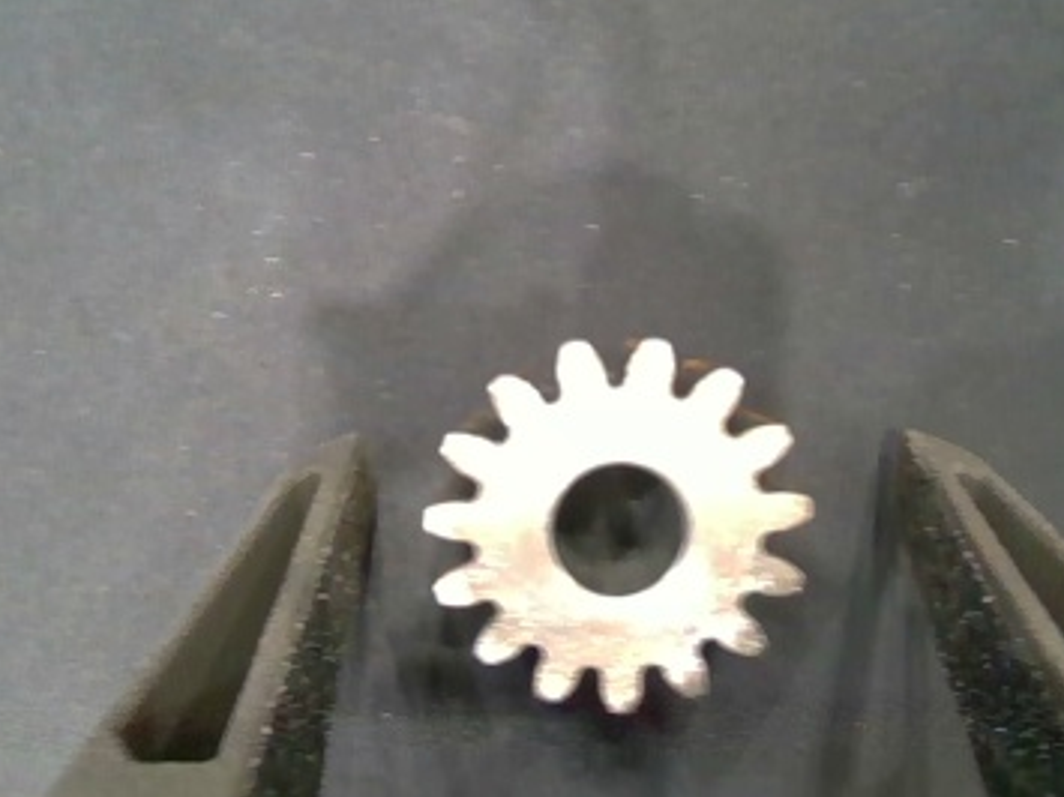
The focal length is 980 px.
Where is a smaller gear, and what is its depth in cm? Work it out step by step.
Location: (636, 432)
Edge pixels: (593, 665), (649, 340)
Span in pixels = sqrt((649 - 593)^2 + (665 - 340)^2) = 330 px
Actual span ≈ 3.6 cm
Distance from the camera = focal length * actual span / span in pixels = 980 * 3.6 / 330 = 10.7 cm
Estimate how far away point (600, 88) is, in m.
0.121
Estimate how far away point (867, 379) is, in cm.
12.7
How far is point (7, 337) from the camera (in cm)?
12.8
